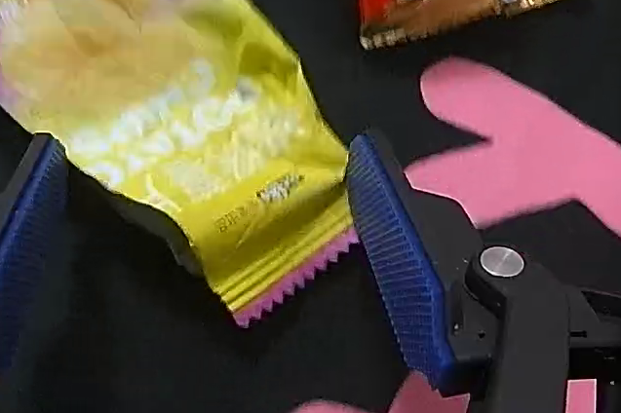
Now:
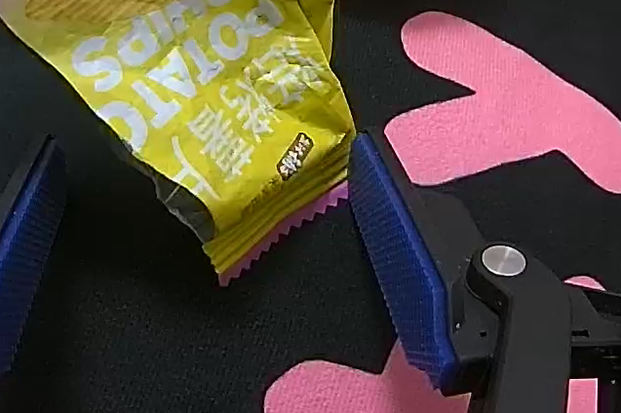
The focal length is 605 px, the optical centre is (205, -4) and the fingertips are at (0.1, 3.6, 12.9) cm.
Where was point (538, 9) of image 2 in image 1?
[560, 53]
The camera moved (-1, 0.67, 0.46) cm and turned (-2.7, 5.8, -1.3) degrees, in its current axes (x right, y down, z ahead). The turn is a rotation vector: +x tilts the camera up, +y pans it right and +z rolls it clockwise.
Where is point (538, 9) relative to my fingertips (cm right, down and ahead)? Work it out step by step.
Match in image 1: (560, 53)
Lens distortion: too large to triangulate
Estimated depth ≈ 14.8 cm
Right of the camera ≈ 9.2 cm
Down from the camera ≈ 0.3 cm
From the fingertips = (right, down, depth) - fingertips = (9.2, 0.3, 14.8) - (0.1, 3.6, 12.9) = (9.1, -3.3, 1.9) cm
Would the fingertips close on that exact spot? no
